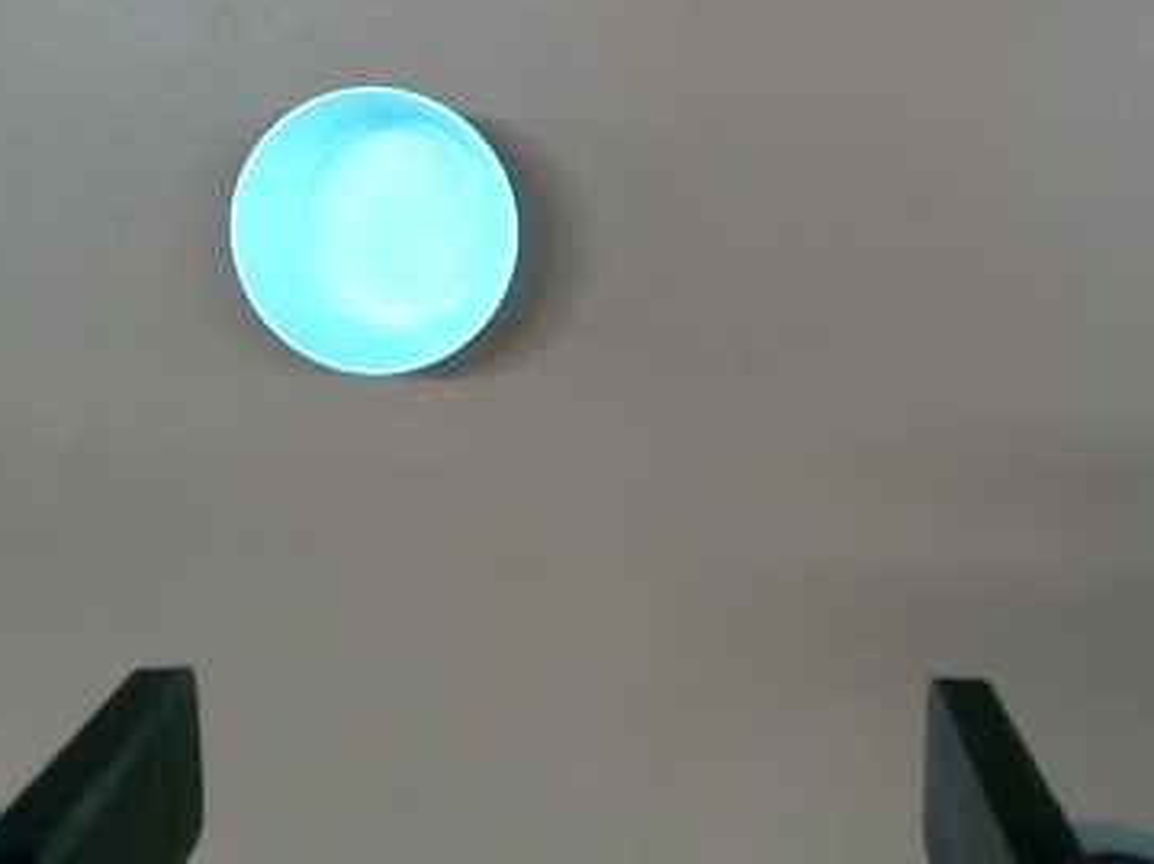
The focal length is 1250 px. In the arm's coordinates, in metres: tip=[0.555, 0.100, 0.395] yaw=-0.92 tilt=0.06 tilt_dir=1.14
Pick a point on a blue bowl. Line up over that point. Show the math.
Blue bowl: pixel (374, 223)
Going straight down, the gripper lands at: (651, 329)
Offset right in the picture ≈ -0.122 m
Offset up in the picture ≈ 0.050 m
Picture right, in the arm's axes = (cos(yaw), sin(yaw)) = (cos(-0.92), sin(-0.92)) = (0.606, -0.796)
Picture up, in the arm's axes = (-sin(yaw), cos(yaw)) = (0.796, 0.606)
Move = offset right × picture right + offset up × picture up = -0.122 × (0.606, -0.796) + 0.050 × (0.796, 0.606) = (-0.034, 0.127) m
New position = tip + move = (0.555, 0.100) + (-0.034, 0.127) = (0.521, 0.227) m
Length of the move = √((-0.034)² + 0.127²) = 0.131 m
Already lined up (within 0.02 m)? 0.131 ≥ 0.02, so no
